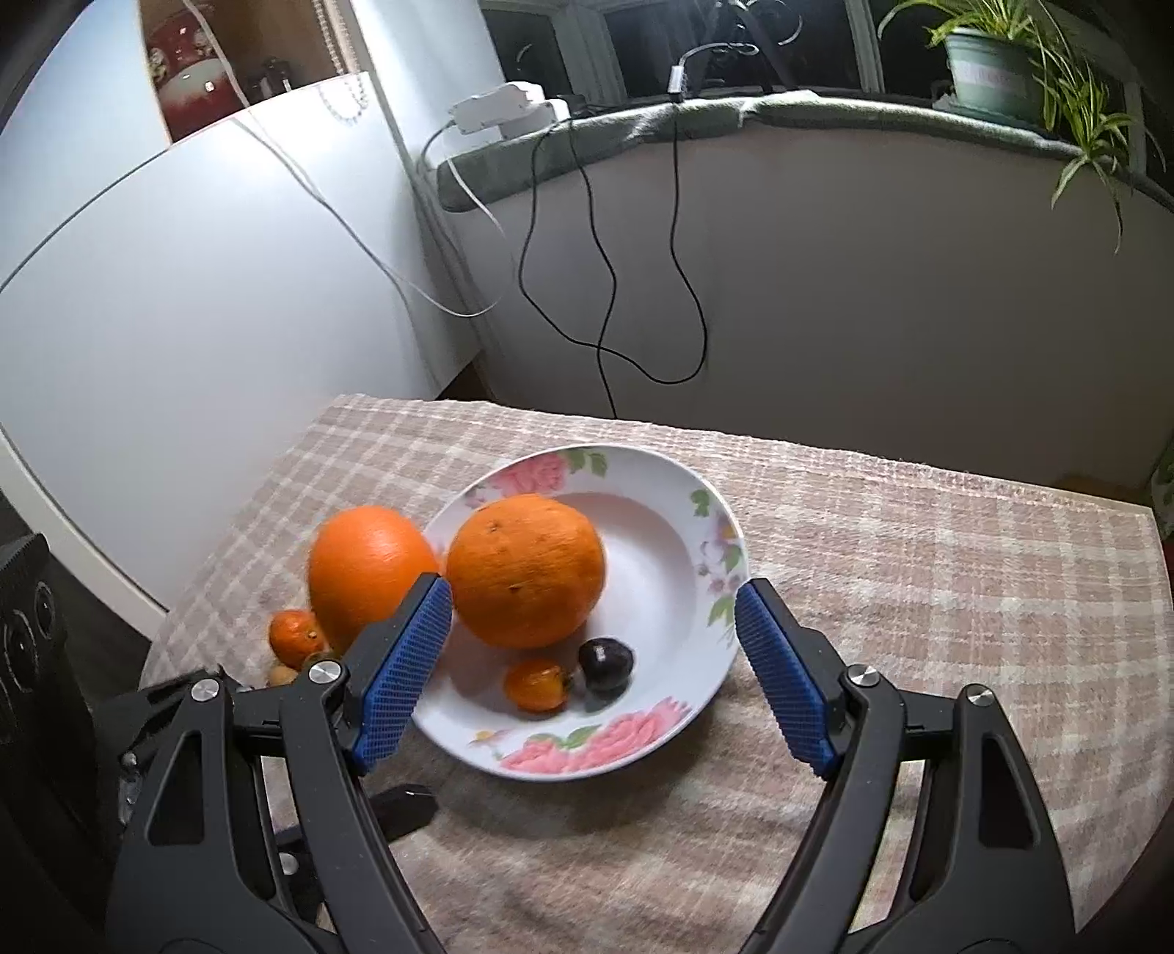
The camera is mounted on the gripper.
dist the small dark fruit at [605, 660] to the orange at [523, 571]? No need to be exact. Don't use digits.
five centimetres
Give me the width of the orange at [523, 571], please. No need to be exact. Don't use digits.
seven centimetres
